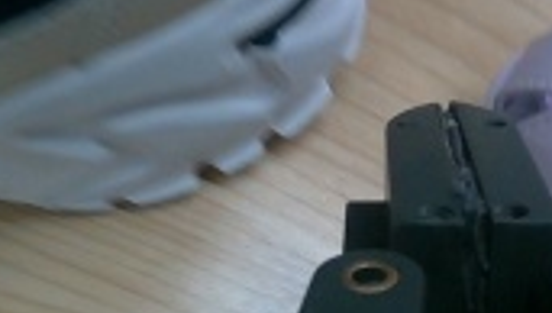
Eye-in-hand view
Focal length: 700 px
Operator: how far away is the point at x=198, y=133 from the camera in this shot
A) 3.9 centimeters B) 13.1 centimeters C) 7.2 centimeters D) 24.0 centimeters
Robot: B)
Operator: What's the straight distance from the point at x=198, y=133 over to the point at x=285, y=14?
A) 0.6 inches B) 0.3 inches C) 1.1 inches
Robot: C)
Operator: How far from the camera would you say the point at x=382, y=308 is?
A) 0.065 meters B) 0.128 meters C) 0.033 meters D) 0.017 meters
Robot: A)
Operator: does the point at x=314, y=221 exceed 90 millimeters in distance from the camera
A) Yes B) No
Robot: A)
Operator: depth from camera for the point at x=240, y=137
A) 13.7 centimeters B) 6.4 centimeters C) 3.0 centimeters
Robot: A)
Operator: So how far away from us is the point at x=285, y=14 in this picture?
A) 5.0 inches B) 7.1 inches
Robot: A)
